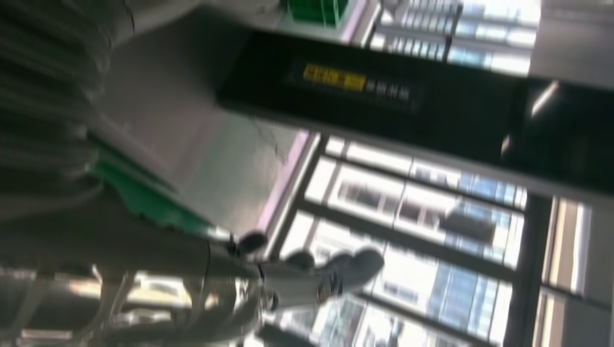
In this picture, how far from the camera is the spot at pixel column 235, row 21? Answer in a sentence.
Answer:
Looking through the camera, the spot at pixel column 235, row 21 is about 41.6 cm away.
